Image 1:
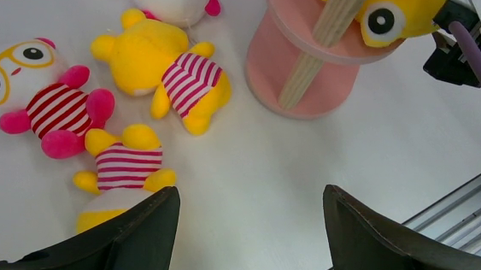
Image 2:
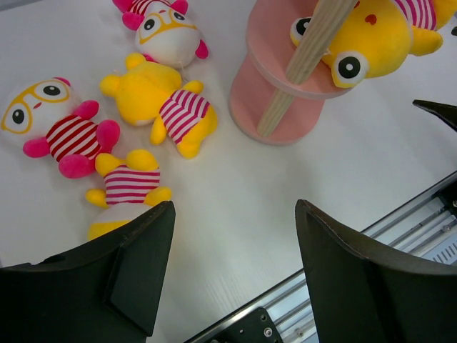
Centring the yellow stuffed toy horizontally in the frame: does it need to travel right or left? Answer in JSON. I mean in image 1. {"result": "right"}
